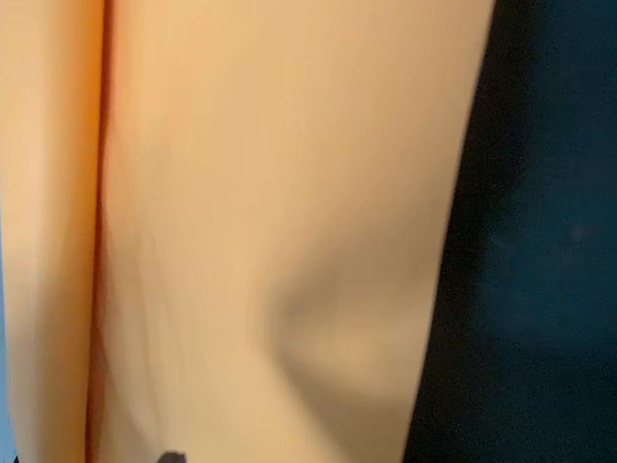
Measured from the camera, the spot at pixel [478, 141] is 7.4 cm away.
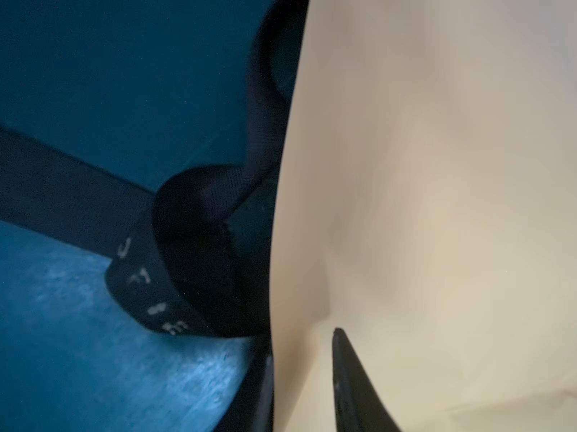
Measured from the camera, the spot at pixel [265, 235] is 10.3 cm away.
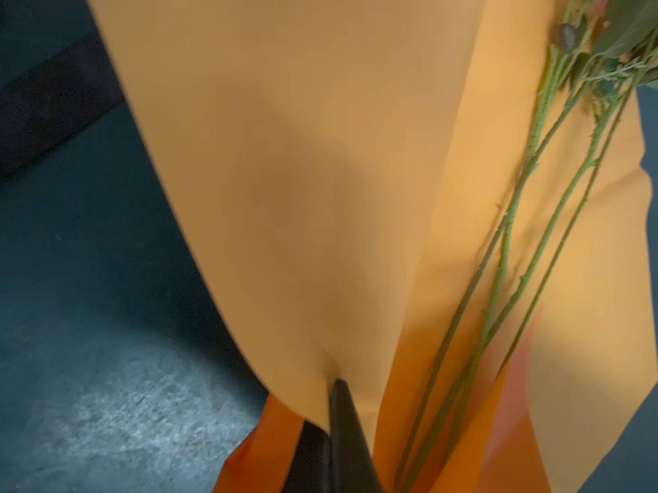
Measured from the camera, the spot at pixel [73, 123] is 12.1 cm away.
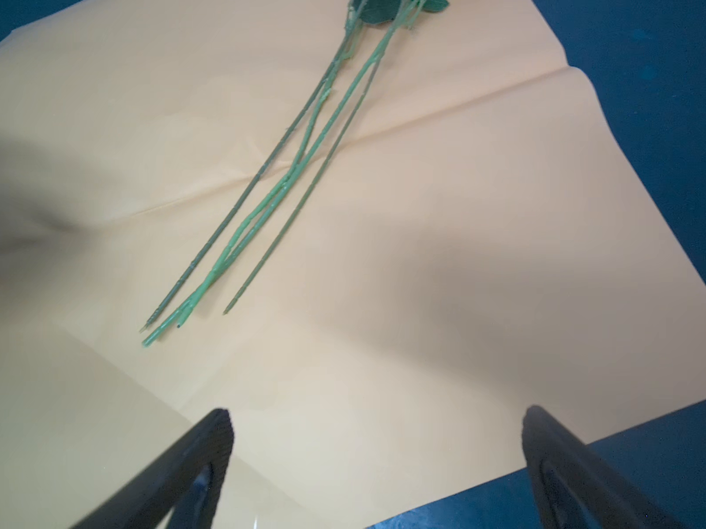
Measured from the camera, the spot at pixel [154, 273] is 27.2 cm away.
